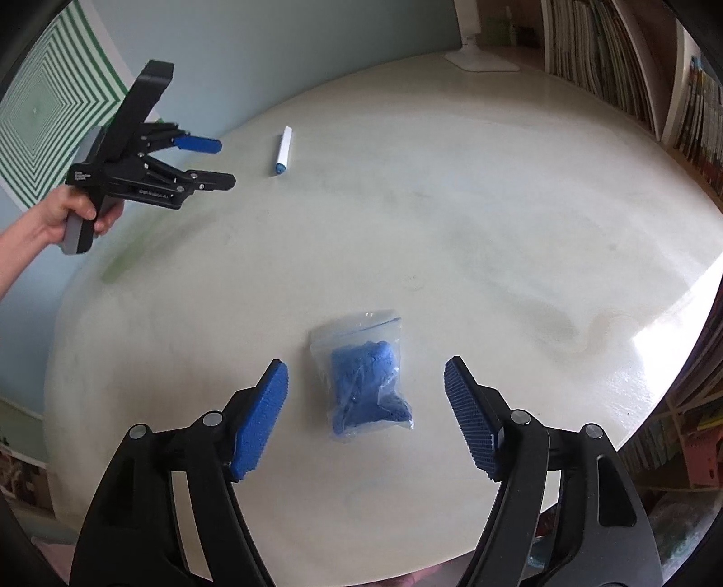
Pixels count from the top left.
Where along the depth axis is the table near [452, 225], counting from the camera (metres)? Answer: 0.193
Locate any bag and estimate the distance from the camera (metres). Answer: [366, 384], 0.125 m
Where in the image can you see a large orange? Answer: Not in this picture
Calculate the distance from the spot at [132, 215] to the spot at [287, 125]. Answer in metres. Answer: 0.425
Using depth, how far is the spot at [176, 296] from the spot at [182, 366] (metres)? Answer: 0.084
